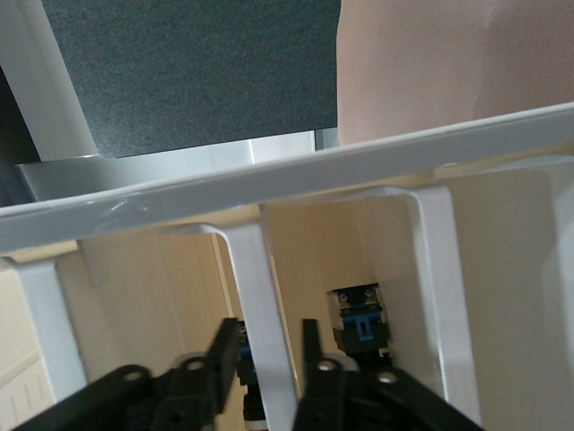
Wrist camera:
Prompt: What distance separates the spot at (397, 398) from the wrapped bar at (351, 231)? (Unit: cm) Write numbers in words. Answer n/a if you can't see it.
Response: n/a

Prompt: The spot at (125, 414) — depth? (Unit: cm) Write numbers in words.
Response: Ten centimetres

